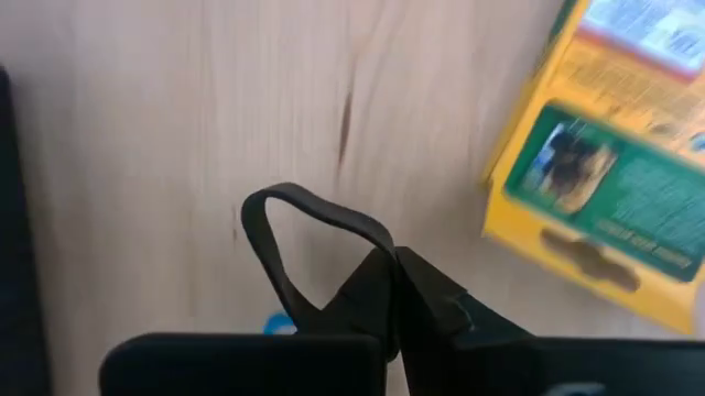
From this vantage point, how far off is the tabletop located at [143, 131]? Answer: Its depth is about 0.124 meters.
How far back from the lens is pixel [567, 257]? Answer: Approximately 0.103 meters.
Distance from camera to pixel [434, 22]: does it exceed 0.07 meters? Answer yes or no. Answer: Yes
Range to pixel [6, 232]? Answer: 0.116 meters.
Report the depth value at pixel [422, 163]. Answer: Depth: 0.121 meters.
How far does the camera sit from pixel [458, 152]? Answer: It's about 0.120 meters away.
